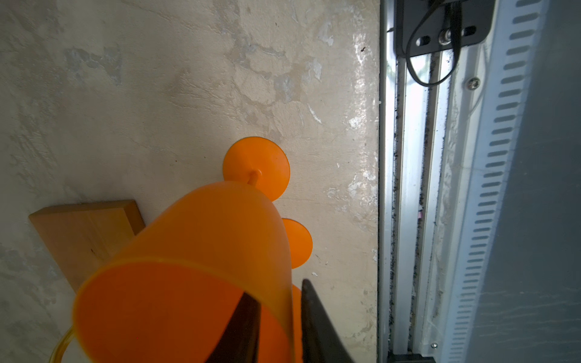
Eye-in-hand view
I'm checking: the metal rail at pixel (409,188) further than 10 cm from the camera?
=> yep
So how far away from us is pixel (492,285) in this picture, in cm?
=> 27 cm
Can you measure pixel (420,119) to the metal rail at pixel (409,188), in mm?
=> 71 mm
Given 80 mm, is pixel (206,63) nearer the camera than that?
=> nope
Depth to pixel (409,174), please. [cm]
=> 22 cm
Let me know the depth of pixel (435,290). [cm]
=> 28 cm
